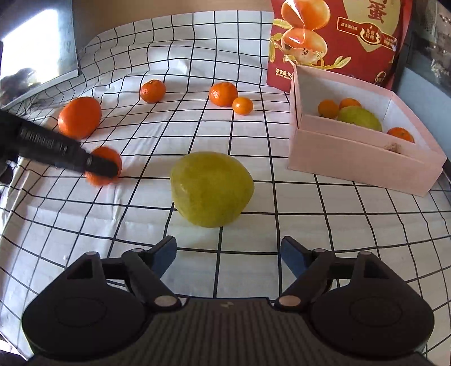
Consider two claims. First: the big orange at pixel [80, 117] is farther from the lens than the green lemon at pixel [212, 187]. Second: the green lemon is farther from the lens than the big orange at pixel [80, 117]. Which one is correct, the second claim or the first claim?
The first claim
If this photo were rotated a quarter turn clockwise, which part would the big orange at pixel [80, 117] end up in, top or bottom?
Top
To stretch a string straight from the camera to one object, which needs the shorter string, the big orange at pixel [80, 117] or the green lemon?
The green lemon
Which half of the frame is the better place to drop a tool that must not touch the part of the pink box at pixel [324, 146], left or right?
Left
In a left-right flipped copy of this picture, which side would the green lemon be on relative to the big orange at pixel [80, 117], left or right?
Left
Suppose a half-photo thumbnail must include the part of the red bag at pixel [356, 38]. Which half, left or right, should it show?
Right
